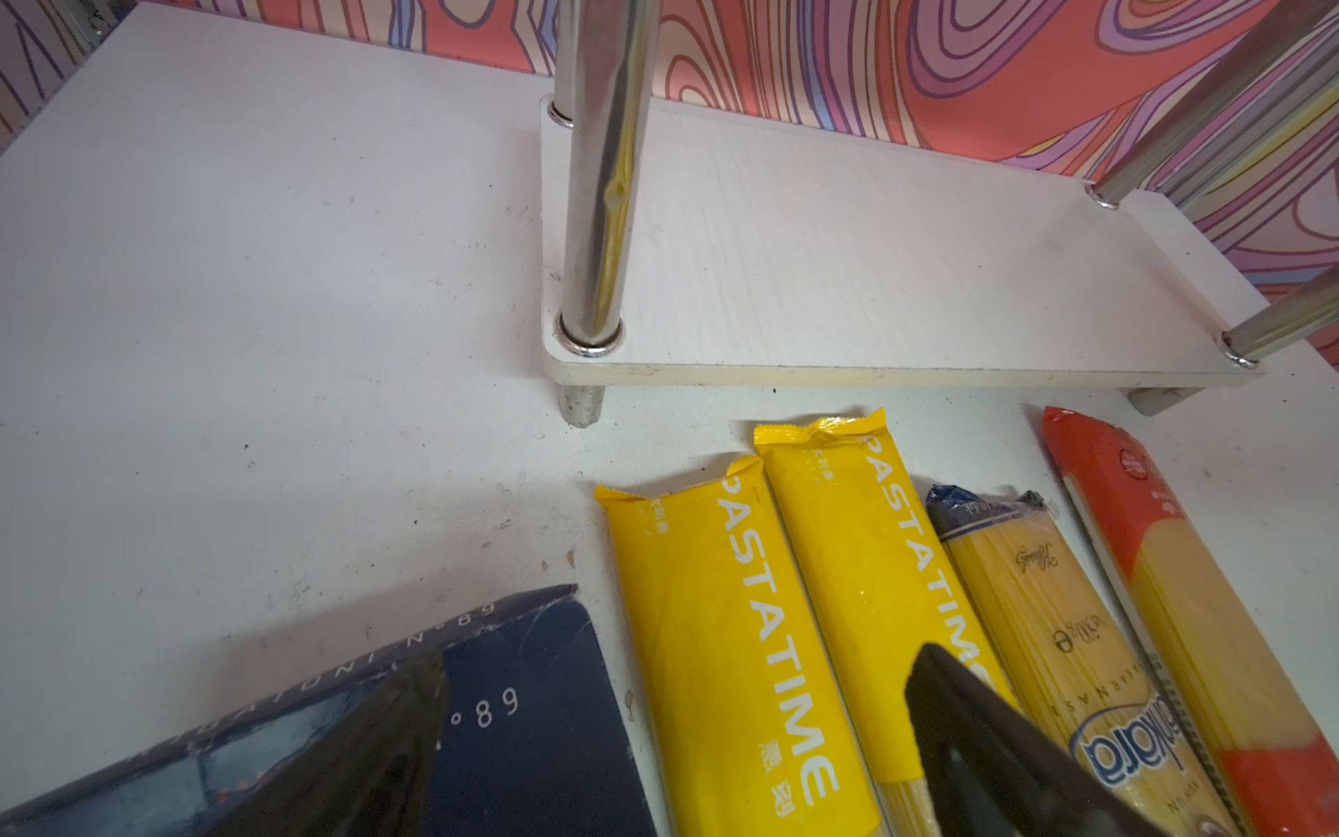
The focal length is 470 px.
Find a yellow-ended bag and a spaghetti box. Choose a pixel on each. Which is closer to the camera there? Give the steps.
Yellow-ended bag: pixel (760, 757), depth ≈ 17.8 cm
Spaghetti box: pixel (532, 768), depth ≈ 13.2 cm
Compare the depths: 13.2 < 17.8
Closer: spaghetti box
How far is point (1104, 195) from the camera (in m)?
0.410
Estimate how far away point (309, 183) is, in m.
0.303
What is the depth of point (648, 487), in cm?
25.3
